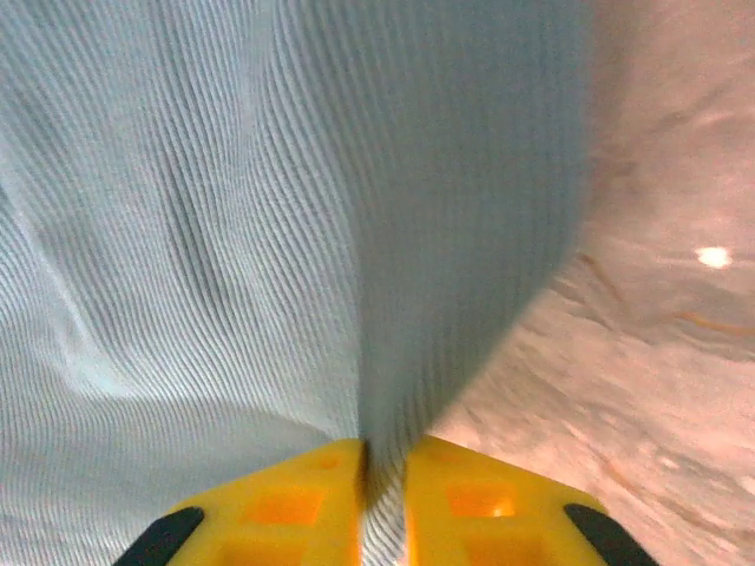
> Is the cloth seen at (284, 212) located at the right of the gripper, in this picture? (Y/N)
N.
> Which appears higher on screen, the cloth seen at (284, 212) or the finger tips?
The cloth seen at (284, 212).
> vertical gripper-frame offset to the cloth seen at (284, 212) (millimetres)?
47 up
